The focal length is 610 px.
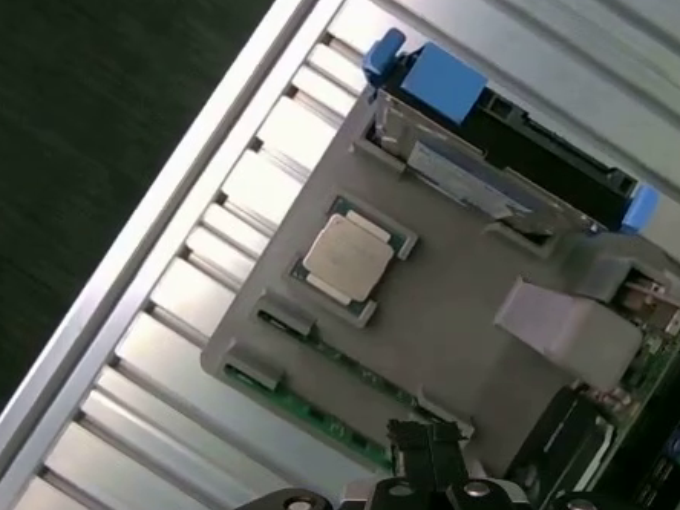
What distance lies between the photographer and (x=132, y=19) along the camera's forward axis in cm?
123.7

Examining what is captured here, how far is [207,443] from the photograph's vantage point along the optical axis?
38.6 centimetres

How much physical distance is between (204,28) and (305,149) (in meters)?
0.973

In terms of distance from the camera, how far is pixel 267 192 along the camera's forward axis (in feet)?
1.238

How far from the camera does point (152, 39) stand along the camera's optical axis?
4.048 feet

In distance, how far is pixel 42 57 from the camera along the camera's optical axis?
1.251m

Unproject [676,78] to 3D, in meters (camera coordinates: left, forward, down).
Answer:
(-0.215, 0.360, -0.112)

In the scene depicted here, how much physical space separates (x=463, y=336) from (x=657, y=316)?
112 mm

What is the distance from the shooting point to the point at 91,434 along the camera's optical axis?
390 mm

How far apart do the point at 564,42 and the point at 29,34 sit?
1219mm

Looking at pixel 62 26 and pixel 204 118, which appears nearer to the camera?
pixel 204 118

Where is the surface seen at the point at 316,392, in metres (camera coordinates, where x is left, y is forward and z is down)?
(0.013, 0.371, 0.082)

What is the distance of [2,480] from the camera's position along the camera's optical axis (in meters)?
0.395

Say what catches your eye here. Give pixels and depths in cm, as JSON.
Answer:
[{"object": "ram", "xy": [311, 395], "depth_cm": 37.1}, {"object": "hard drive", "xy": [519, 140], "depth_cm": 21.5}, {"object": "processor chip", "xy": [349, 259], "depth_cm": 35.4}, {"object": "holder", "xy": [457, 333], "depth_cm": 36.5}]

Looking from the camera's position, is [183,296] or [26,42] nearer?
[183,296]

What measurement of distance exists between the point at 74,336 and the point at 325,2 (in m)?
0.259

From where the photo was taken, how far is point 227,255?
381 millimetres

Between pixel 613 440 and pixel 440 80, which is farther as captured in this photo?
pixel 613 440
